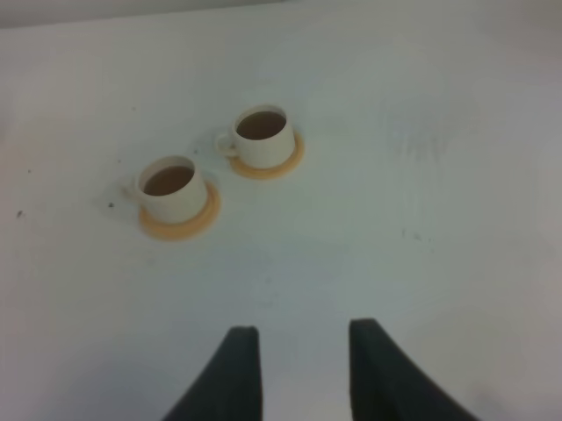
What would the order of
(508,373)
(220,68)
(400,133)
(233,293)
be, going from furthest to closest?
(220,68), (400,133), (233,293), (508,373)

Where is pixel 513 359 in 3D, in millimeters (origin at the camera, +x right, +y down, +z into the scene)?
(152, 95, 348)

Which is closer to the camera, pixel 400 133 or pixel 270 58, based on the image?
pixel 400 133

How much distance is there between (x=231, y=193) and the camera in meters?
0.481

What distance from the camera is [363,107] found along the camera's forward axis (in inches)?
21.00

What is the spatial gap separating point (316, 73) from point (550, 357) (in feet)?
1.204

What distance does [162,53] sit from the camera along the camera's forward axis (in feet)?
2.131

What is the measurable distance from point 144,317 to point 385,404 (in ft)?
1.140

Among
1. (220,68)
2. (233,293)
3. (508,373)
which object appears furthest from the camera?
(220,68)

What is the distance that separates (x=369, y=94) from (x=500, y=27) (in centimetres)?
17.7

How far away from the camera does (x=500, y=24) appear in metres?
0.592

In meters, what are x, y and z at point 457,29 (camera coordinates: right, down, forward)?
(0.199, -0.206, 0.596)

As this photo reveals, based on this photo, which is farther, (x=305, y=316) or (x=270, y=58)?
(x=270, y=58)

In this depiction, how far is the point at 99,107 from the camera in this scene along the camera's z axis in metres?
0.594

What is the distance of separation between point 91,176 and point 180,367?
23.4 centimetres

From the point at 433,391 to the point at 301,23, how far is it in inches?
24.52

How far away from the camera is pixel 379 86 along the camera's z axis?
55.1 cm

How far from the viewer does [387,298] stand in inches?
15.28

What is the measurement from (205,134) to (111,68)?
18.7cm

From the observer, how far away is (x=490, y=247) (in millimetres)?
405

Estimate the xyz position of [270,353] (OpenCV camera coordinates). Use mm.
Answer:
(-6, 99, 372)

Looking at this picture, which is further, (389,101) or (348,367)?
(389,101)

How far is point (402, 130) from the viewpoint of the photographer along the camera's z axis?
0.503m
